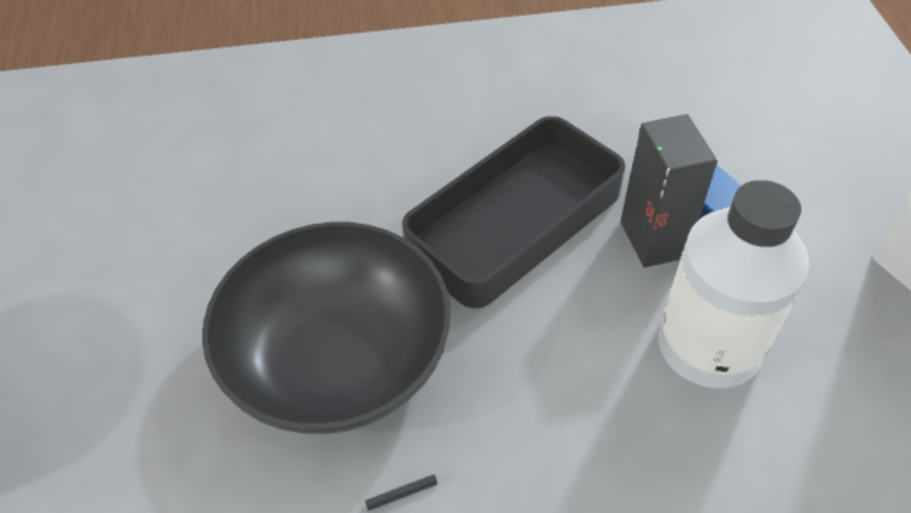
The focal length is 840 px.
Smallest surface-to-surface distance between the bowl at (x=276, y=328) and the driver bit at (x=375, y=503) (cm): 3
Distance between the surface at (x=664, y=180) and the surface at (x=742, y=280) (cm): 8
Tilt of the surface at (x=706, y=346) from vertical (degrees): 0
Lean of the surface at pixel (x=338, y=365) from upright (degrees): 90
